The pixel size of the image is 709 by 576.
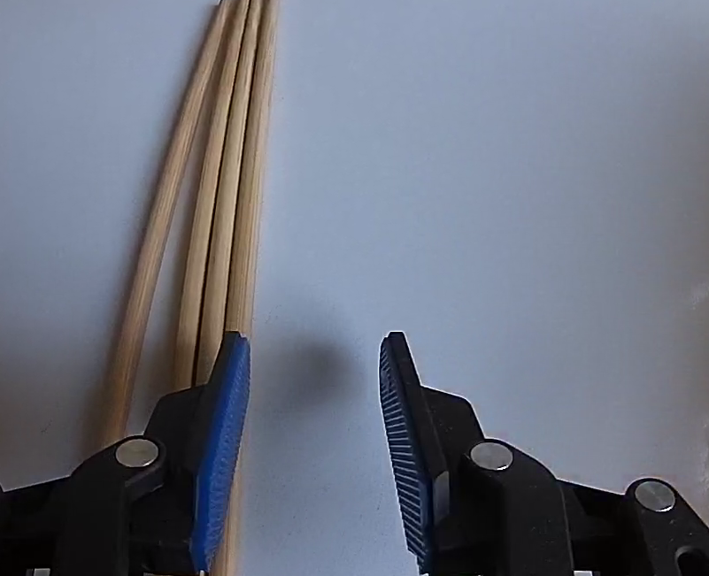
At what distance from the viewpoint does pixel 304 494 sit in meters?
0.133

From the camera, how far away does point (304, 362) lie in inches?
5.66

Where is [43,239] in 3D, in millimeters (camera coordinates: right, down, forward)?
(-105, -14, 163)

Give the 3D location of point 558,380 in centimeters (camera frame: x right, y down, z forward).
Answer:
(5.4, 2.5, 13.6)

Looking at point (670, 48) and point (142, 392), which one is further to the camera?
point (670, 48)

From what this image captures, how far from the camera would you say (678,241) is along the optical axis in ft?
0.474

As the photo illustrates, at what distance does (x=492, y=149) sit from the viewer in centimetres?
15.9

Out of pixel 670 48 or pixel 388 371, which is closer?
pixel 388 371

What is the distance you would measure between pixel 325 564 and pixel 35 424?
0.095 metres

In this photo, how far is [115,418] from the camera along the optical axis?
0.140m

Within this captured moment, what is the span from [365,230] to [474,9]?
0.098 m

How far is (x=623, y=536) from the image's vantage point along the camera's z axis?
0.227 ft

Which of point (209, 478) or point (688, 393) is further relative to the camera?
point (688, 393)

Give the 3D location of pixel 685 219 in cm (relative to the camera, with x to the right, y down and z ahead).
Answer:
(10.4, -1.8, 14.6)

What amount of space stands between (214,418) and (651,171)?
146mm

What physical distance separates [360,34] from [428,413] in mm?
140

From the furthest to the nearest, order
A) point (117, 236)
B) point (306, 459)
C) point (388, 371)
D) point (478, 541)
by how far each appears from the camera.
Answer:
point (117, 236), point (306, 459), point (388, 371), point (478, 541)

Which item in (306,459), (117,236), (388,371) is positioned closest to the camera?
(388,371)

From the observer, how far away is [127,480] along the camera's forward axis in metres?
0.072

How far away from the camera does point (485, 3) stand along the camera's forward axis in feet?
0.586

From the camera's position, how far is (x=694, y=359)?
13.3 centimetres

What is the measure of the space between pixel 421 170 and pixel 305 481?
0.094 metres
